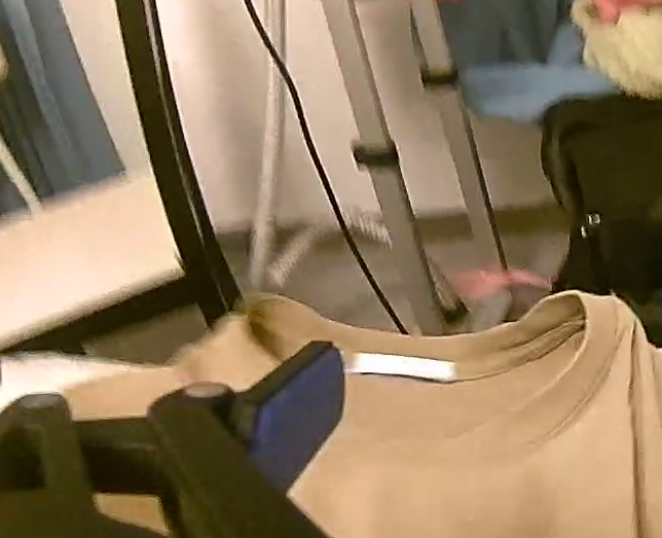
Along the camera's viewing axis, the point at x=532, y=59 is 110.2 cm out.
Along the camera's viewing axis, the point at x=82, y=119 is 170.2 cm out.
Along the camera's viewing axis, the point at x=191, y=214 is 98.8 cm out.
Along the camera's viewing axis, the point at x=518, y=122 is 96.9 cm out.
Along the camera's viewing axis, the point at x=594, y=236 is 73.2 cm out.
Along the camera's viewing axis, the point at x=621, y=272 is 72.8 cm out.
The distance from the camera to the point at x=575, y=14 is 98.8 cm.
